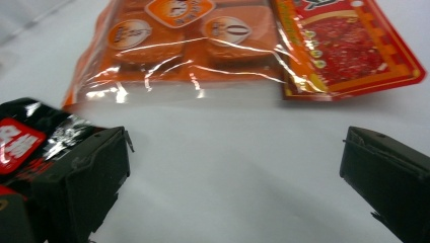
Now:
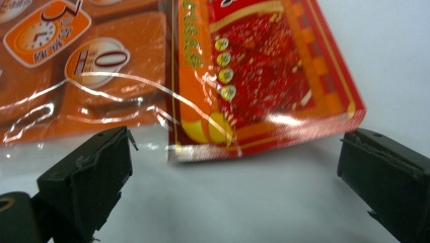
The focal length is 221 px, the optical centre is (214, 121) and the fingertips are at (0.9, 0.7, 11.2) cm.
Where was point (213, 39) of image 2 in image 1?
[302, 30]
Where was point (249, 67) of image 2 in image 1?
[335, 49]
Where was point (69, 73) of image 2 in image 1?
[208, 34]
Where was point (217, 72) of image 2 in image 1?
[309, 51]
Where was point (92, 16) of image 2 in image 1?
[215, 2]
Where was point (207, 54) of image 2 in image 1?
[301, 38]
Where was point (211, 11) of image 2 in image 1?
[298, 13]
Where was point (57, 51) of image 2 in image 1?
[192, 20]
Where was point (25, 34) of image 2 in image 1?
[163, 7]
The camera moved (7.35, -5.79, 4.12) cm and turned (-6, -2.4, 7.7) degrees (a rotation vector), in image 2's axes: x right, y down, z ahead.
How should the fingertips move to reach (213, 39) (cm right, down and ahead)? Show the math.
Same point in image 1: (302, 30)
Lens distortion: small
Without the rotation = (302, 30) rotated by (6, 2.4, -7.7) degrees = (302, -13)
Shift in x = 302 - 213 = 89 px
Pixels from centre = 302 - 214 = 88 px
Depth = (focal length * move right - pixels from centre * move ahead) / shift = (221 * 7.35 - 88 * 4.12) / 89 = (1624.35 - 362.56) / 89 = 1261.79 / 89 = 14.2 cm
Right of the camera = (x - centre x) * depth / focal length = (213 - 214) * 14.2 / 221 = -0.1 cm
Down from the camera = (y - centre y) * depth / focal length = (39 - 121) * 14.2 / 221 = -5.3 cm
From the fingertips = (right, down, depth) - fingertips = (-0.1, -5.3, 14.2) - (0.9, 0.7, 11.2) = (-1.0, -6.0, 3.0) cm
Between the fingers? no
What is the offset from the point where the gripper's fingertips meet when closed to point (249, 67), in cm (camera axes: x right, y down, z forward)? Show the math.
Same point in image 1: (335, 49)
Lens distortion: small
Without the rotation = (335, 49) rotated by (6, 2.4, -7.7) degrees = (340, 3)
Shift in x = 340 - 249 = 91 px
Pixels from centre = 340 - 214 = 126 px
Depth = (focal length * move right - pixels from centre * move ahead) / shift = (221 * 7.35 - 126 * 4.12) / 91 = (1624.35 - 519.12) / 91 = 1105.23 / 91 = 12.1 cm
Right of the camera = (x - centre x) * depth / focal length = (249 - 214) * 12.1 / 221 = 1.9 cm
Down from the camera = (y - centre y) * depth / focal length = (67 - 121) * 12.1 / 221 = -3.0 cm
From the fingertips = (right, down, depth) - fingertips = (1.9, -3.0, 12.1) - (0.9, 0.7, 11.2) = (1.0, -3.7, 0.9) cm
Between the fingers? no
